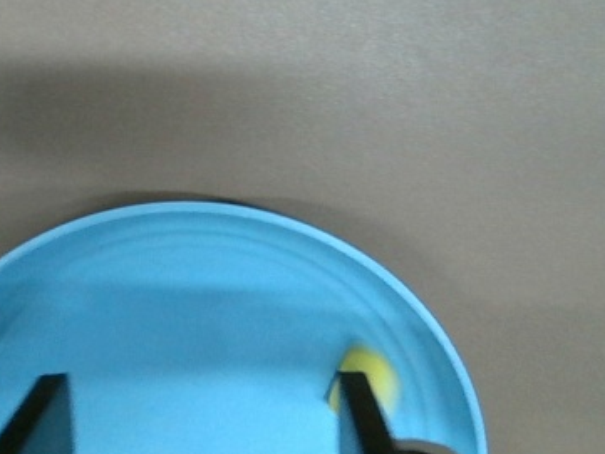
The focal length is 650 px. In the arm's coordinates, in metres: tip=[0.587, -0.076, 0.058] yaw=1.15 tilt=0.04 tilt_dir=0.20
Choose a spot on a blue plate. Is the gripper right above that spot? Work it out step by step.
Blue plate: pixel (200, 324)
Where the gripper would land: (209, 311)
Offset right in the image ≈ -0.003 m
Offset up in the image ≈ -0.005 m
Image right, in the arm's axes = (cos(yaw), sin(yaw)) = (cos(1.15), sin(1.15)) = (0.408, 0.913)
Image up, in the arm's axes = (-sin(yaw), cos(yaw)) = (-0.913, 0.408)
Move = offset right × image right + offset up × image up = -0.003 × (0.408, 0.913) + (-0.005) × (-0.913, 0.408) = (0.003, -0.005) m
New position = tip + move = (0.587, -0.076) + (0.003, -0.005) = (0.590, -0.081) m
Length of the move = √(0.003² + (-0.005)²) = 0.006 m
Lined up (within 0.02 m)? 0.006 < 0.02, so yes
